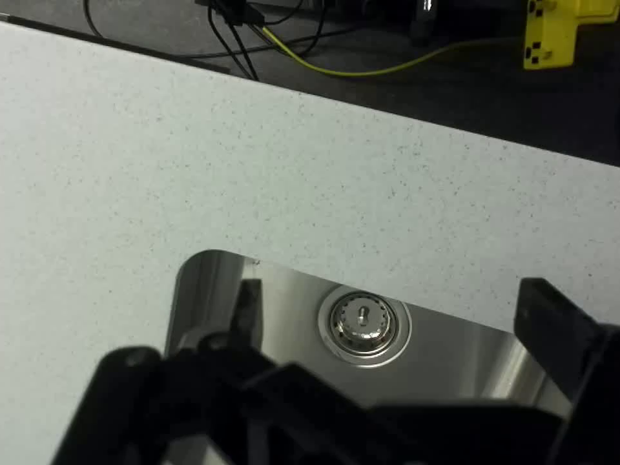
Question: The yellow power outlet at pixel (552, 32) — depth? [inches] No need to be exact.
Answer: Around 44 inches.

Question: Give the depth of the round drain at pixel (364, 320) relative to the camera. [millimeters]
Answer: Around 622 millimeters.

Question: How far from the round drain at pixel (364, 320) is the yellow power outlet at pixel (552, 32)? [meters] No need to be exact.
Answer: Around 0.90 meters.

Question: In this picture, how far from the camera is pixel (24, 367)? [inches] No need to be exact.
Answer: Around 20 inches.

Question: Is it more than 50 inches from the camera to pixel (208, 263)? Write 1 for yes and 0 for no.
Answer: 0

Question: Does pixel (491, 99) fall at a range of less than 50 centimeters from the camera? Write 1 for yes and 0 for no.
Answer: 0

